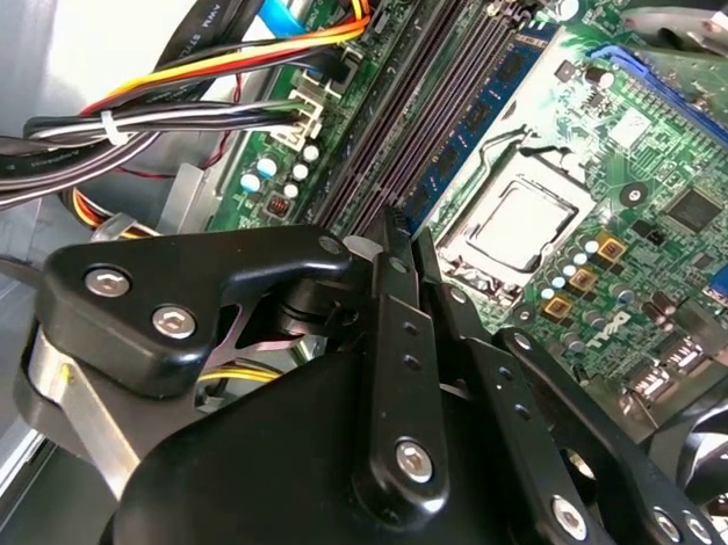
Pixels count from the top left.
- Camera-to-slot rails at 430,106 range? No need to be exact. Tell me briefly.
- Looks like 18 centimetres.
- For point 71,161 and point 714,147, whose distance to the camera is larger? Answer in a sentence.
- Point 714,147 is farther.
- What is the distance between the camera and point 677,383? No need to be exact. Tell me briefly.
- Maybe 25 centimetres.
